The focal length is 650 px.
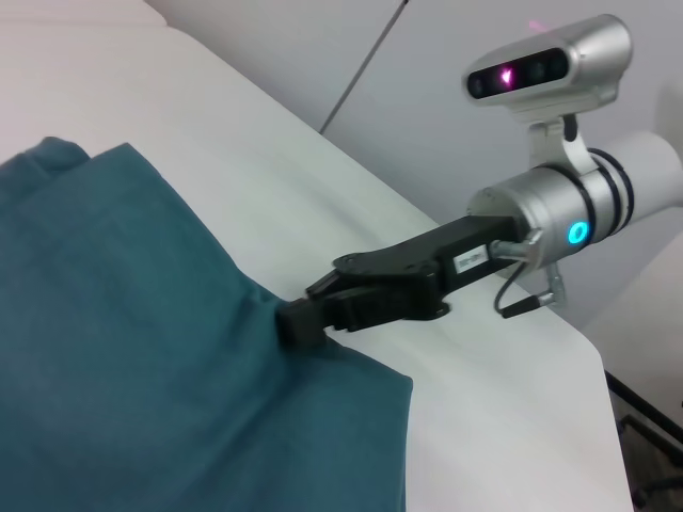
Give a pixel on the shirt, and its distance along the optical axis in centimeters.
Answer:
(140, 353), 29.7 centimeters

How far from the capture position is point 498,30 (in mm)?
668

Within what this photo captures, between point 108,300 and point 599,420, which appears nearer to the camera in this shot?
point 108,300

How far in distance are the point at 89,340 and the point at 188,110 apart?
0.33 m

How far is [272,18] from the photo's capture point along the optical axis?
73.2 cm

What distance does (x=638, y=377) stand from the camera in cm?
76.9

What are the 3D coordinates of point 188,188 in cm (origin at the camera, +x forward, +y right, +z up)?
(45.6, -10.2, 5.0)

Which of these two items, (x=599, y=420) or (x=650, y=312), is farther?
(x=650, y=312)

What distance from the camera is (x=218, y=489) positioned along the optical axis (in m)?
0.27

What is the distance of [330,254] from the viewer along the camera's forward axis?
502mm

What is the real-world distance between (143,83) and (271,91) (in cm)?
22.7

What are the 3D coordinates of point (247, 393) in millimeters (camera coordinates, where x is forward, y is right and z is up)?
(320, -43, -65)

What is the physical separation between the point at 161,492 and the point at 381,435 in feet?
0.44

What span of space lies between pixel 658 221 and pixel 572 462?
324 millimetres

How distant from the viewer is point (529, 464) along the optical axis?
0.43 m

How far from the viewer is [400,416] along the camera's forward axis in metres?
0.37

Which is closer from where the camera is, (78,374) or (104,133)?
(78,374)

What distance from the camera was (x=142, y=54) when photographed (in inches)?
23.89
